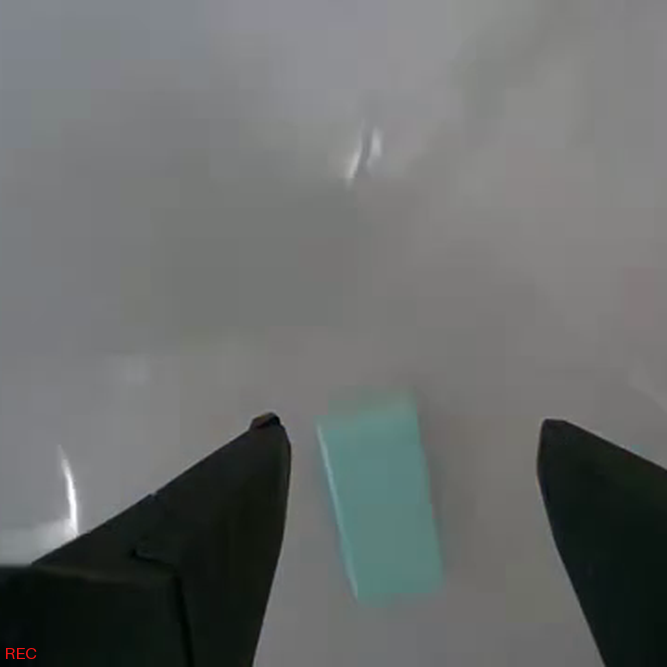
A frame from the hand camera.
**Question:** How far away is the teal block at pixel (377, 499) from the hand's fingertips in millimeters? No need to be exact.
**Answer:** 89 mm

